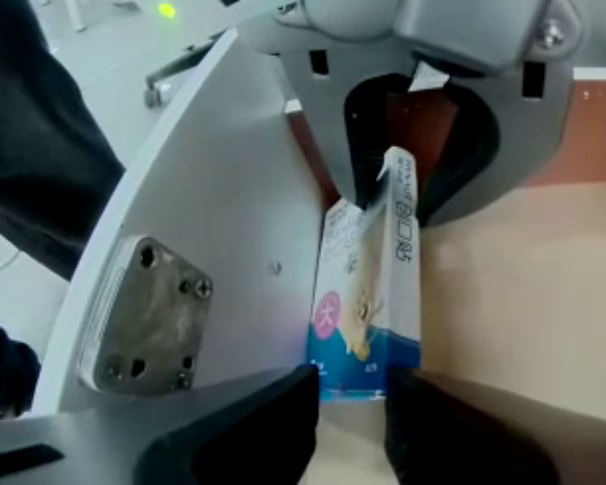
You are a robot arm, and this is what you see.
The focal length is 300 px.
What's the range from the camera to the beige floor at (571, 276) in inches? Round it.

~6in

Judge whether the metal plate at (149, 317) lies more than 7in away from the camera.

nope

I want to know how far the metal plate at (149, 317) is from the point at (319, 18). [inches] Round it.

~4in

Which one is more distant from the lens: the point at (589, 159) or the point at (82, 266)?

the point at (589, 159)

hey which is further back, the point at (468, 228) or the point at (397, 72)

the point at (468, 228)

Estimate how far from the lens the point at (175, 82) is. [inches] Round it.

~40in

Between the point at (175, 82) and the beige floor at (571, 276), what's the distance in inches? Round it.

~49in

